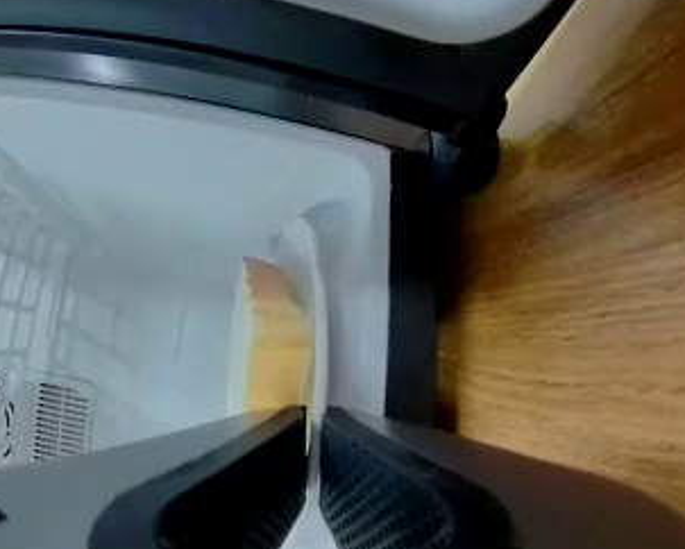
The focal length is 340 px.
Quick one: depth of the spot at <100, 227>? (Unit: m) 0.210
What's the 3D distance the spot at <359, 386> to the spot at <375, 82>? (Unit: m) 0.102
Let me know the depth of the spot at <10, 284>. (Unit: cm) 23.2
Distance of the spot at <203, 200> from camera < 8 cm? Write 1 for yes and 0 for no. 0
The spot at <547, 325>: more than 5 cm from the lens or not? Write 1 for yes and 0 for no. 1
